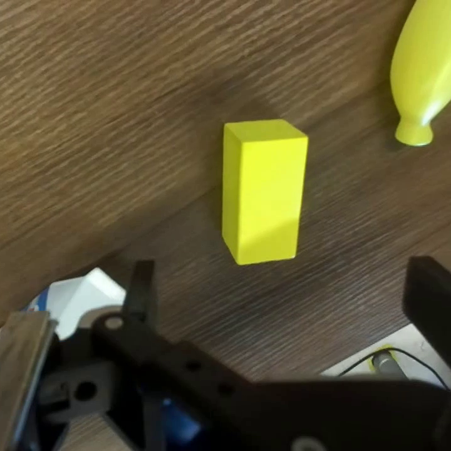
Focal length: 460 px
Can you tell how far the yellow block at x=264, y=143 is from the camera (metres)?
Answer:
0.182 metres.
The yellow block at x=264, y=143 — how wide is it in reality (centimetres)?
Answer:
3.6 centimetres.
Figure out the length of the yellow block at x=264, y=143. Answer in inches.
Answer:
2.5 inches.
